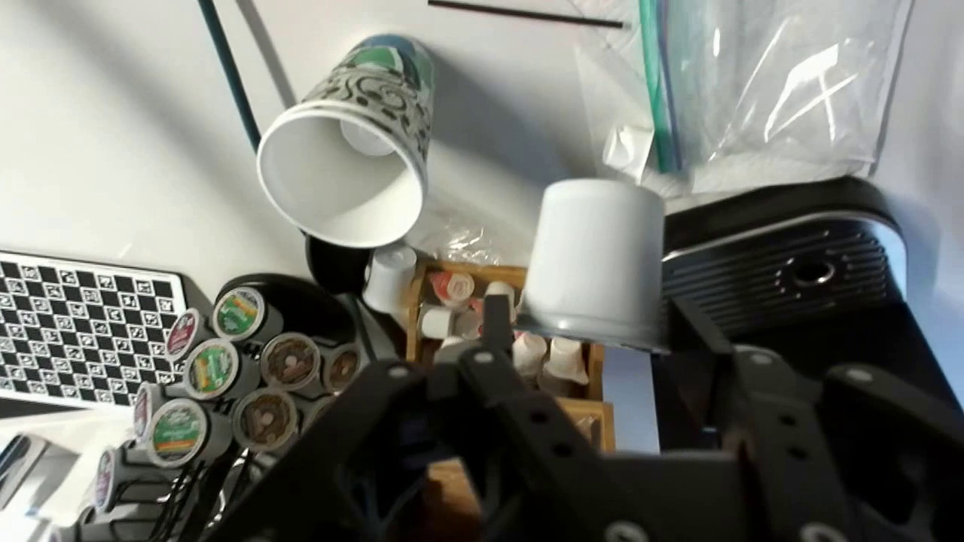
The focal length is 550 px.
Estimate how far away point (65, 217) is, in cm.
52.3
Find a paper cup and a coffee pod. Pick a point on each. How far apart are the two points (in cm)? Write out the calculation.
Paper cup: pixel (343, 149), depth ≈ 35.2 cm
Coffee pod: pixel (249, 321), depth ≈ 50.7 cm
Difference in the image plane ≈ 17.6 cm
Depth difference = 50.7 − 35.2 = 15.5 cm
Total distance = √(difference in the image plane² + depth difference²) = √(17.6² + 15.5²) = 23.5 cm
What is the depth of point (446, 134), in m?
0.407
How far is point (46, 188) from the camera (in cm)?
49.8
